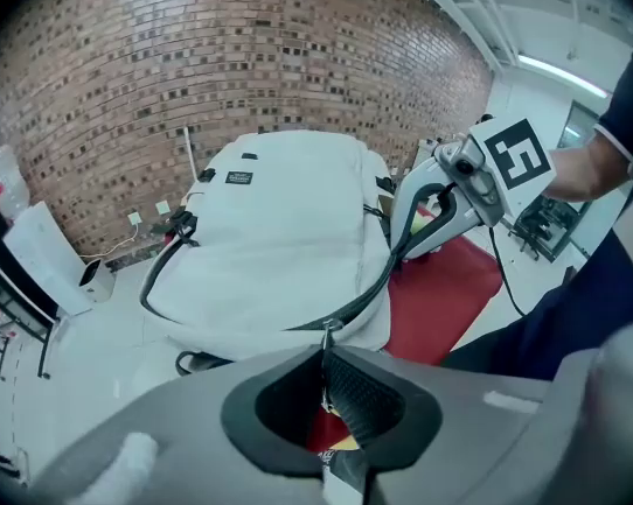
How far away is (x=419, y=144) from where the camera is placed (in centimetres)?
176.5

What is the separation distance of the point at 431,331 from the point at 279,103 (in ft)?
4.737

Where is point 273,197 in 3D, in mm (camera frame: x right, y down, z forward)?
(-64, -82, 255)

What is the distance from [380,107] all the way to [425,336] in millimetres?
1861

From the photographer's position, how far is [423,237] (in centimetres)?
18.3

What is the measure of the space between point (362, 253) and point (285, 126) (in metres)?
1.327

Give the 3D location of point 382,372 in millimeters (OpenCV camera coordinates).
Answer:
(29, 52, 64)

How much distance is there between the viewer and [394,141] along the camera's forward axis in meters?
1.615

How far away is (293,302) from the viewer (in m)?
0.177

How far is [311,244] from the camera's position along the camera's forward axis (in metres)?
0.217

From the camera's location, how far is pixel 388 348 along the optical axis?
0.564ft

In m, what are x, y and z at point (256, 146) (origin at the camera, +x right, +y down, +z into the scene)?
(-0.126, -0.222, 0.329)

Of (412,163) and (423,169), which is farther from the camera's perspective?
(412,163)

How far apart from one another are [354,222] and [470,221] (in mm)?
141

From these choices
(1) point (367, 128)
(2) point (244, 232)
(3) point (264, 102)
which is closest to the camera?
(2) point (244, 232)

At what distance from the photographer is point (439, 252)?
0.295m

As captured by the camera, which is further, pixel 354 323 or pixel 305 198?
pixel 305 198

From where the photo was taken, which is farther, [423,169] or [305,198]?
[305,198]

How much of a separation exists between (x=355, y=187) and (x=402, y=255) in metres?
0.128

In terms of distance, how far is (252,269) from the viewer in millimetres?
198

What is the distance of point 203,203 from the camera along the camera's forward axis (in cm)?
26.2

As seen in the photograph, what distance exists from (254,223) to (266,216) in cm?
2.0

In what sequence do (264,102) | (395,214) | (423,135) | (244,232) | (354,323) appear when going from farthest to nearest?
(423,135) → (264,102) → (244,232) → (395,214) → (354,323)
